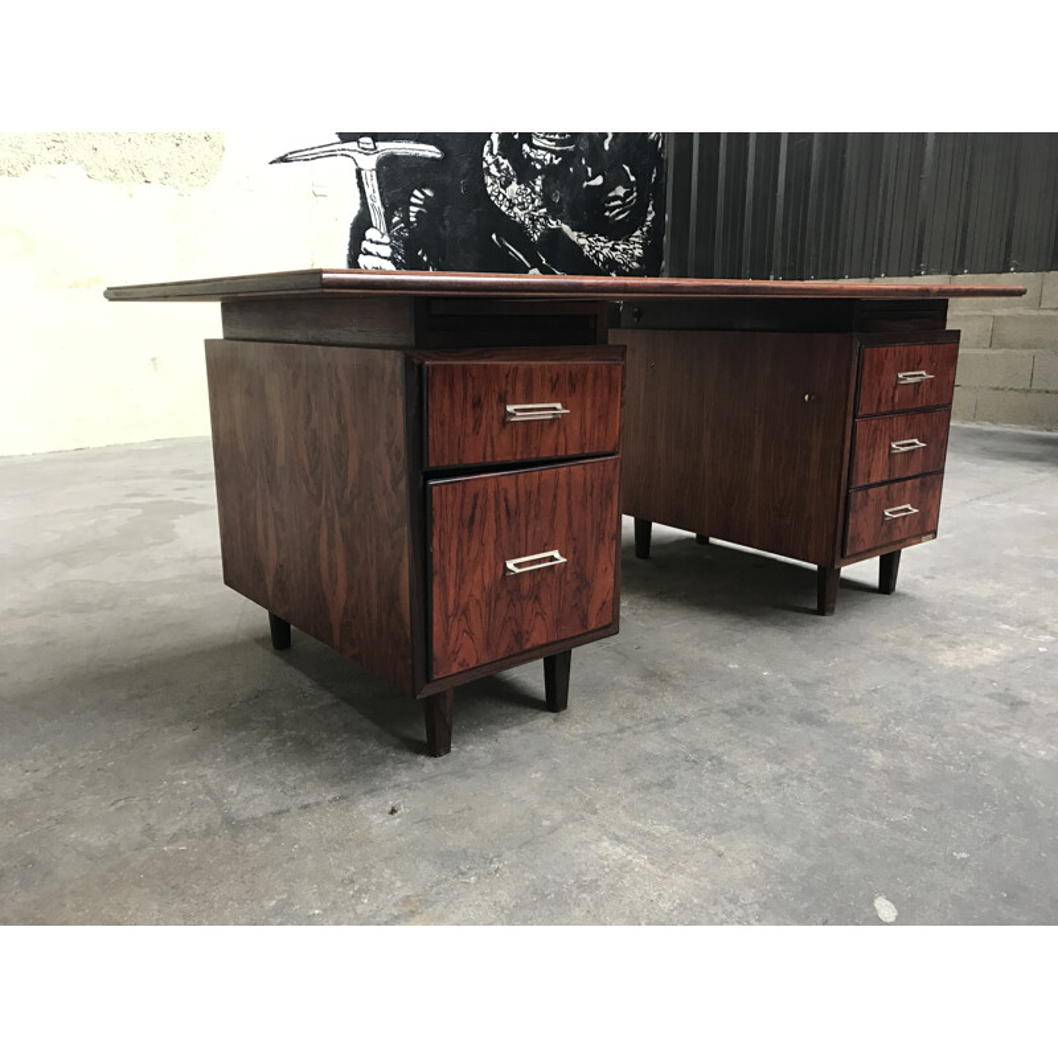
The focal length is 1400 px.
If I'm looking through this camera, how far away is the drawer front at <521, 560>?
roughly 216.4cm
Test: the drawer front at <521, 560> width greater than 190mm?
yes
